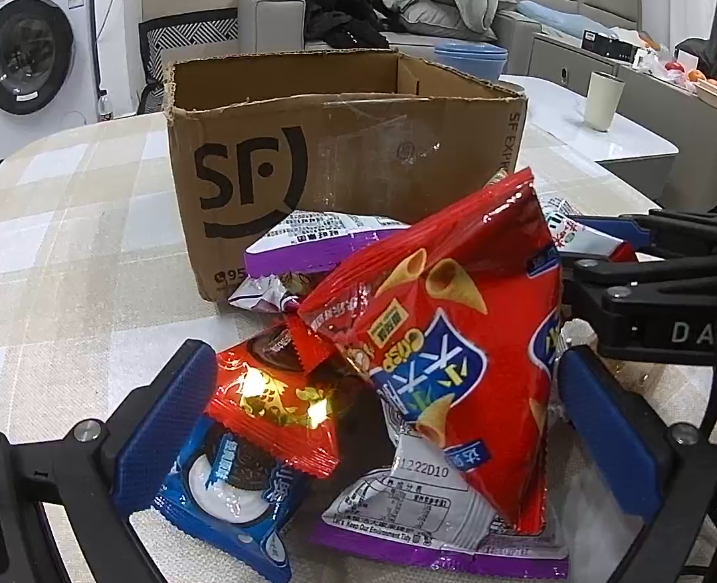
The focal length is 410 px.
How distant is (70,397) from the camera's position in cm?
19.9

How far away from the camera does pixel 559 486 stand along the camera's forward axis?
0.595 ft

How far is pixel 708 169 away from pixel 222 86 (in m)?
1.55

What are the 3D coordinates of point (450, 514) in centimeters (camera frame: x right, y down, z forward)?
(3.4, 8.8, 13.9)

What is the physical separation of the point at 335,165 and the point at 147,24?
244.6 cm

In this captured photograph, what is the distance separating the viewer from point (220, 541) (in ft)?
0.46

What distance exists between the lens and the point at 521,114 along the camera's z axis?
0.852 ft

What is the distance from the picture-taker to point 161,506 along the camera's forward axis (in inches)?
5.78

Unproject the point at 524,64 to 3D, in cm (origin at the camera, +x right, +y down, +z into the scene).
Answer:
(90.8, -122.0, 184.4)

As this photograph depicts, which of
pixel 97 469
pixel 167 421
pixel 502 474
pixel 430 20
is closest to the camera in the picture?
pixel 97 469

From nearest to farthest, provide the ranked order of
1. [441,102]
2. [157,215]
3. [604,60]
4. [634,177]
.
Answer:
[441,102], [157,215], [634,177], [604,60]

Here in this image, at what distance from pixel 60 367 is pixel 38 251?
0.495 feet

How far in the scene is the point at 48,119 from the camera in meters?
1.54

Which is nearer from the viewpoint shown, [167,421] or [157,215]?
[167,421]

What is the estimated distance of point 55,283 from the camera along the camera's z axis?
26.6cm

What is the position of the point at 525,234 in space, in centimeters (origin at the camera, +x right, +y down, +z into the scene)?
(5.3, -1.7, 12.2)

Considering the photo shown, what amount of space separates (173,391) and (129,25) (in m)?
2.26

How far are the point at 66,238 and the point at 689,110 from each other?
1.71 metres

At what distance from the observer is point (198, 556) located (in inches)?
5.90

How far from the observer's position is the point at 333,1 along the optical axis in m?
1.56

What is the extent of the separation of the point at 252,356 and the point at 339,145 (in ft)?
0.41

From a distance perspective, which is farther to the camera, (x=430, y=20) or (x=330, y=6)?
(x=430, y=20)
